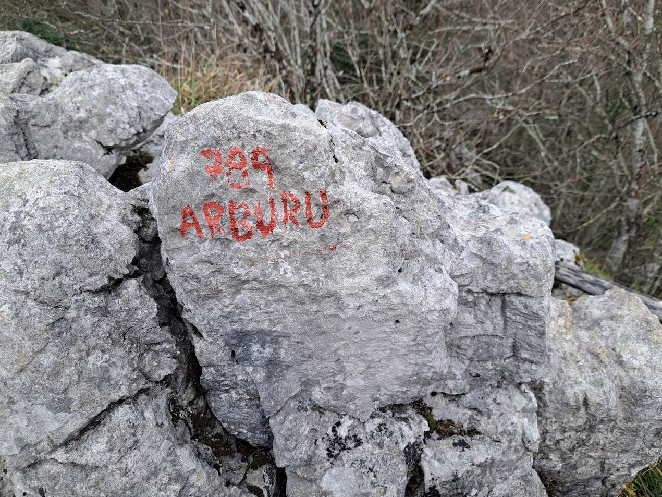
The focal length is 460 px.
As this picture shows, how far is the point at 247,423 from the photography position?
2.34 m

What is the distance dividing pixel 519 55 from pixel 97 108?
5.59 metres

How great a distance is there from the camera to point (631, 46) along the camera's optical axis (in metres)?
5.51

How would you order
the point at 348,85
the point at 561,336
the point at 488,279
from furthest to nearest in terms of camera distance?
the point at 348,85
the point at 561,336
the point at 488,279

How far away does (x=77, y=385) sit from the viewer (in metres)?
1.95

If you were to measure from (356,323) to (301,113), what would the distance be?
0.97 metres

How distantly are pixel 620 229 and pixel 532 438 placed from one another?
5.38m

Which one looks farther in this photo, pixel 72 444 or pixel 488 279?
pixel 488 279

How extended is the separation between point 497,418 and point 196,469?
1.54 meters

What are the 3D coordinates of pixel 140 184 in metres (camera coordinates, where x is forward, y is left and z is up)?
(3.06, 1.25, 0.42)

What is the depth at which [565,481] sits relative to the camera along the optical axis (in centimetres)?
280

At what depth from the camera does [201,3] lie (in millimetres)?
5910

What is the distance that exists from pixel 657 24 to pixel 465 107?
240cm

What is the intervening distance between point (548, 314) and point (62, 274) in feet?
7.63

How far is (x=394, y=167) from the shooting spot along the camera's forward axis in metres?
2.17

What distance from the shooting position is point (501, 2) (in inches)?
239

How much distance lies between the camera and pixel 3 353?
6.14ft

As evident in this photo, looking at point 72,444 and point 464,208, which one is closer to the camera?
point 72,444

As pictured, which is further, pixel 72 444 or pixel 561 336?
pixel 561 336

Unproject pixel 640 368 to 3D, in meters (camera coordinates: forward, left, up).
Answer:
(2.67, -1.81, -0.70)

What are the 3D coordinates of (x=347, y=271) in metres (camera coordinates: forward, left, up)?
(2.01, -0.07, -0.10)

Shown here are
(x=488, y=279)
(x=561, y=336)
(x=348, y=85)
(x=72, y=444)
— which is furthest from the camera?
(x=348, y=85)

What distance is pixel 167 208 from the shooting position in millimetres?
1895
